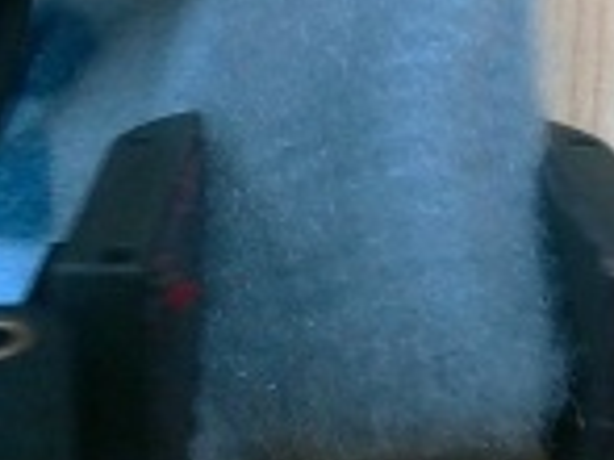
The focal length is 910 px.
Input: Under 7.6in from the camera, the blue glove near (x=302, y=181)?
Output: yes
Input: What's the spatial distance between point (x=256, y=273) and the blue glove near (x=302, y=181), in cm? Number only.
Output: 1.0
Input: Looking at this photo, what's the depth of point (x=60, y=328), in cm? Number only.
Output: 6.9
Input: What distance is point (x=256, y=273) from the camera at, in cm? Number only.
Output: 8.7
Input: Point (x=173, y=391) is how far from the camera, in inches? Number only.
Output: 3.1
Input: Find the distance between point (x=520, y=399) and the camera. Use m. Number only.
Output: 0.078
